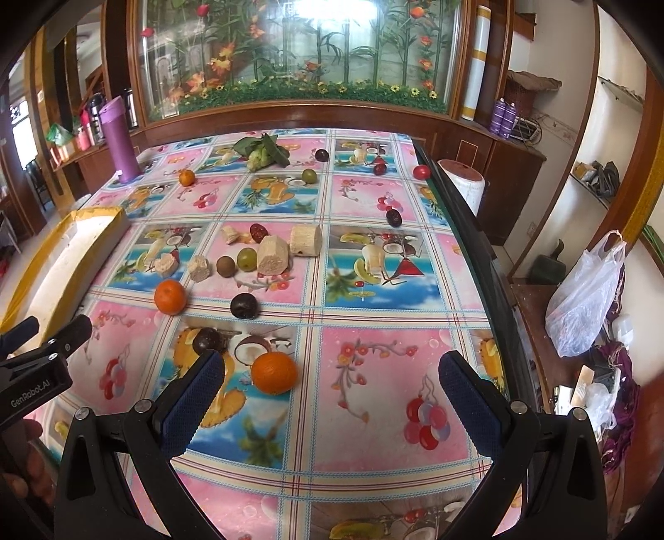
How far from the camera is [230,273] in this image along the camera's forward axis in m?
0.254

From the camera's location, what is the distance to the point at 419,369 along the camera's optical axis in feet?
0.651

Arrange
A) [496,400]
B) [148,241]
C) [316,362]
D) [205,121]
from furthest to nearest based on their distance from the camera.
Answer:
[205,121]
[148,241]
[316,362]
[496,400]

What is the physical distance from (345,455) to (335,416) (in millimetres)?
32

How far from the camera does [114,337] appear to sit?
0.645 feet

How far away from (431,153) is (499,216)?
565mm

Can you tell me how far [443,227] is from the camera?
33.5 centimetres

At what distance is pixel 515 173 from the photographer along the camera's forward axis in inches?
41.50

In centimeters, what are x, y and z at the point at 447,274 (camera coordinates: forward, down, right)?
(27.3, -0.3, 13.5)

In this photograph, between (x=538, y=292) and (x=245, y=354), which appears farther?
(x=538, y=292)

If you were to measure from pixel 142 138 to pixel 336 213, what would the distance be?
155.1 cm

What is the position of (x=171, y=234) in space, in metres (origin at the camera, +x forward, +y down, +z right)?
(0.307, -0.060, -0.223)

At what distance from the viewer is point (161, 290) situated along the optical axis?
0.685ft

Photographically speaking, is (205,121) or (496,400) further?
(205,121)

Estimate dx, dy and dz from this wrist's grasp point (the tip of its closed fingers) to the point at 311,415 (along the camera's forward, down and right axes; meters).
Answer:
(0.042, 0.067, -0.015)

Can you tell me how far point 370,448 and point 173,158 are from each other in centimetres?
68.4

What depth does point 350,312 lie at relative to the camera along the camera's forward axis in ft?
0.778

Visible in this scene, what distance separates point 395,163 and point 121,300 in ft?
1.710

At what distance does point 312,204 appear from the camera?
0.356m

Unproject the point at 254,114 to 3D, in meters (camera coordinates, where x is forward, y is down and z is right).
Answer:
(1.066, -0.827, -0.384)

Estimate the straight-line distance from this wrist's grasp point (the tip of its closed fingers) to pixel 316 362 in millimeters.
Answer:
81

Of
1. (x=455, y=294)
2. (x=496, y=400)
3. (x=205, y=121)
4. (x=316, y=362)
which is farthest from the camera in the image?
(x=205, y=121)

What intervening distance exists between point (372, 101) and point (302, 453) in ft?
4.561

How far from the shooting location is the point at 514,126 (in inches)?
35.63

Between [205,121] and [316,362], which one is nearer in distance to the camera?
[316,362]

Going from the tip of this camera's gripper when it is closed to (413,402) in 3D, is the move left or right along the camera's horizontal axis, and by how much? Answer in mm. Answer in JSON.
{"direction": "right", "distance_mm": 65}

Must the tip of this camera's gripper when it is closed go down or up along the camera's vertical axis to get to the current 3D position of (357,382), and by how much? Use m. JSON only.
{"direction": "down", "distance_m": 0.048}
